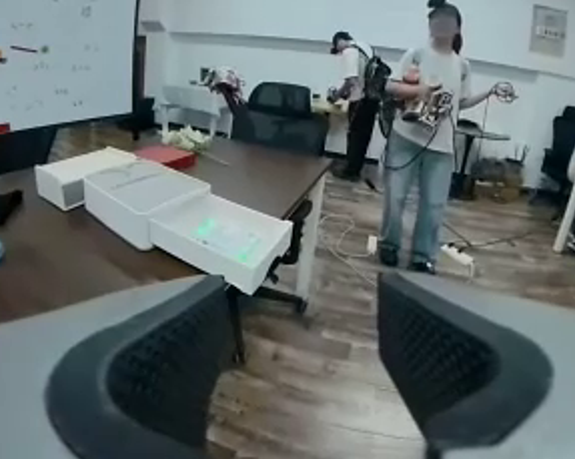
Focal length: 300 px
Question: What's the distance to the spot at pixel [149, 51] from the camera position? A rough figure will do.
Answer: 365 cm

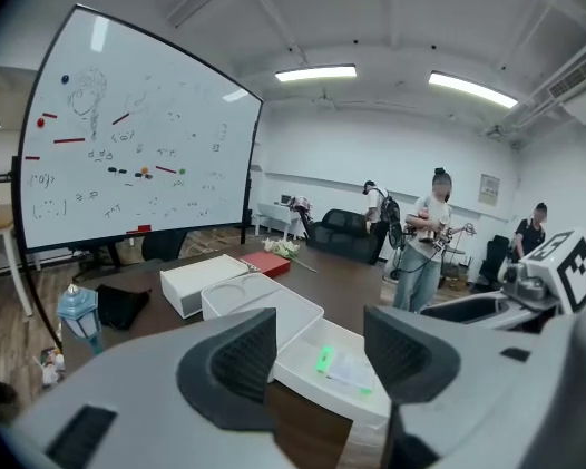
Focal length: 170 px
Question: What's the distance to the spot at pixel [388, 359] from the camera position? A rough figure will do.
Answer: 6 cm

